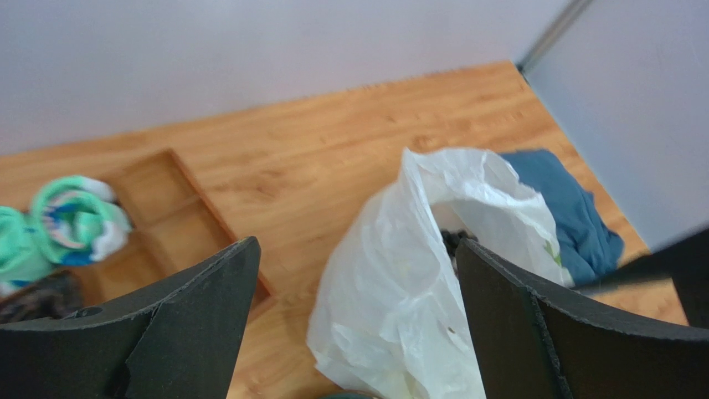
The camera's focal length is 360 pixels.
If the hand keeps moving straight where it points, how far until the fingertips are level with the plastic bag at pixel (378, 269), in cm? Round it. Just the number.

11

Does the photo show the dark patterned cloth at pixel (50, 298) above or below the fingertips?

below

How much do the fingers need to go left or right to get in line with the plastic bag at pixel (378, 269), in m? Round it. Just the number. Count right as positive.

0.02

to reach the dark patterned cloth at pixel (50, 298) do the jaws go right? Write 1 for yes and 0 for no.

0

